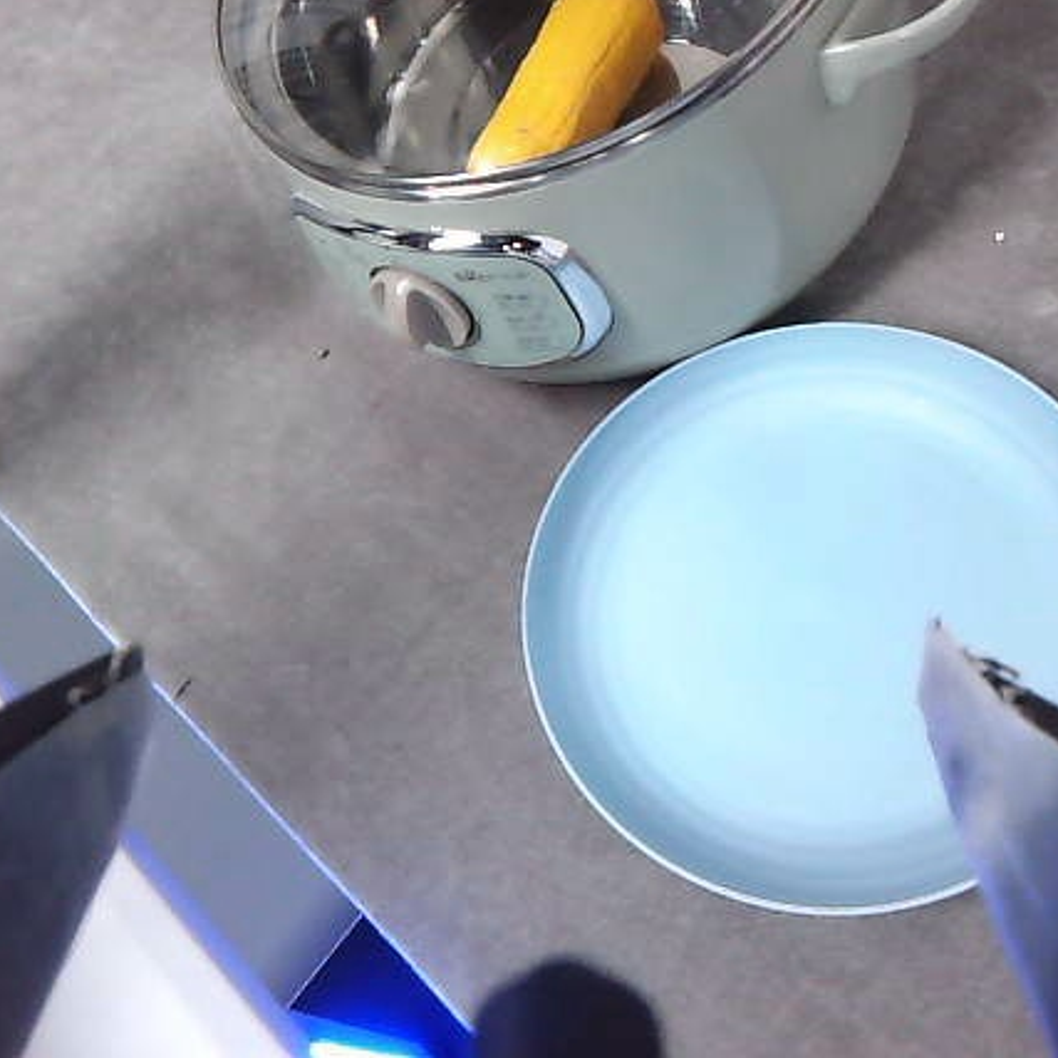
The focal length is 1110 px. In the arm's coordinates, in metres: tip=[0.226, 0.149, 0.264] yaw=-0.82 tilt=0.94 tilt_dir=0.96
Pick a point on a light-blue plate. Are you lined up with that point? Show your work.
Light-blue plate: pixel (756, 536)
Where the gripper would land if lowered straight down: (768, 950)
Error right in the image ≈ 0.010 m
Error up in the image ≈ 0.134 m
Image right, in the arm's axes = (cos(yaw), sin(yaw)) = (cos(-0.82), sin(-0.82)) = (0.682, -0.731)
Image up, in the arm's axes = (-sin(yaw), cos(yaw)) = (0.731, 0.682)
Move = error right * image right + error up * image up = 0.010 * (0.682, -0.731) + 0.134 * (0.731, 0.682) = (0.105, 0.084) m
Target = tip + move = (0.226, 0.149) + (0.105, 0.084) = (0.331, 0.233) m
Distance to move = sqrt(0.105^2 + 0.084^2) = 0.134 m
Lined up (within 0.02 m)? 0.134 >= 0.02, so no
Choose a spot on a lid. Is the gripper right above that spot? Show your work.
Lid: pixel (370, 78)
Where the gripper would land if lowered straight down: (768, 950)
Error right in the image ≈ -0.125 m
Error up in the image ≈ 0.328 m
Image right, in the arm's axes = (cos(yaw), sin(yaw)) = (cos(-0.82), sin(-0.82)) = (0.682, -0.731)
Image up, in the arm's axes = (-sin(yaw), cos(yaw)) = (0.731, 0.682)
Move = error right * image right + error up * image up = -0.125 * (0.682, -0.731) + 0.328 * (0.731, 0.682) = (0.155, 0.315) m
Target = tip + move = (0.226, 0.149) + (0.155, 0.315) = (0.381, 0.464) m
Distance to move = sqrt(0.155^2 + 0.315^2) = 0.351 m
Lined up (within 0.02 m)? 0.351 >= 0.02, so no
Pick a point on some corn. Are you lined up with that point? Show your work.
Corn: pixel (595, 43)
Where the gripper would land if lowered straight down: (768, 950)
Error right in the image ≈ -0.024 m
Error up in the image ≈ 0.296 m
Image right, in the arm's axes = (cos(yaw), sin(yaw)) = (cos(-0.82), sin(-0.82)) = (0.682, -0.731)
Image up, in the arm's axes = (-sin(yaw), cos(yaw)) = (0.731, 0.682)
Move = error right * image right + error up * image up = -0.024 * (0.682, -0.731) + 0.296 * (0.731, 0.682) = (0.200, 0.219) m
Target = tip + move = (0.226, 0.149) + (0.200, 0.219) = (0.426, 0.368) m
Distance to move = sqrt(0.200^2 + 0.219^2) = 0.297 m
Lined up (within 0.02 m)? 0.297 >= 0.02, so no
